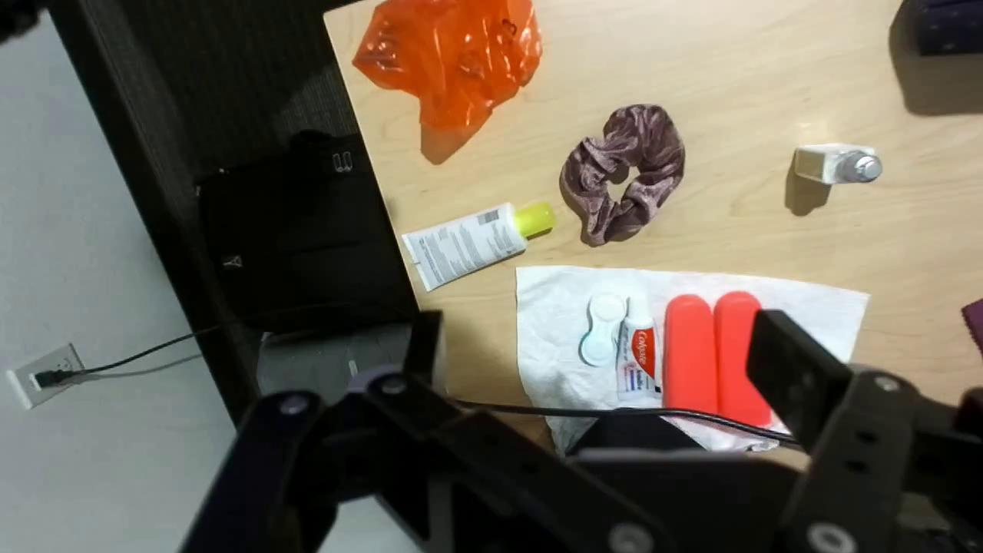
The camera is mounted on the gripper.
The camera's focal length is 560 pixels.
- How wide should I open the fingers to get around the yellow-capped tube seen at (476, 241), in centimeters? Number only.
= 4.4
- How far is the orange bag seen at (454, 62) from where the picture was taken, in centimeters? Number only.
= 40.3
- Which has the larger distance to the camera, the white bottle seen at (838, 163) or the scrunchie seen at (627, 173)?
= scrunchie
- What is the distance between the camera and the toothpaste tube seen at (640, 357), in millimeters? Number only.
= 478
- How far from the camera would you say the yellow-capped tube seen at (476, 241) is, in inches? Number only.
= 17.8
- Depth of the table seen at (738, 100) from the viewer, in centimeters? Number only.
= 42.5
